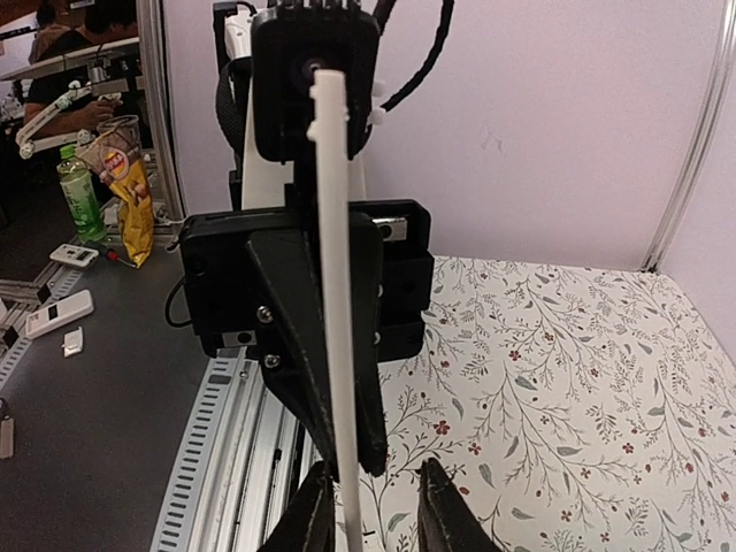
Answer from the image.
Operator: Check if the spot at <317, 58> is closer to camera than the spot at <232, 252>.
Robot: yes
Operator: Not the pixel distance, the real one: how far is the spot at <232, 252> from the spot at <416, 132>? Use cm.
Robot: 55.5 cm
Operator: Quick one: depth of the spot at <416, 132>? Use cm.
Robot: 62.3 cm
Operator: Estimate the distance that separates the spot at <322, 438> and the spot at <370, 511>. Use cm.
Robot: 30.9 cm
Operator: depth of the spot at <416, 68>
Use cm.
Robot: 55.4 cm
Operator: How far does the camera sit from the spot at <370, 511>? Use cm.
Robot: 34.1 cm
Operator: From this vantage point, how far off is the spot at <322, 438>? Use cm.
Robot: 9.9 cm
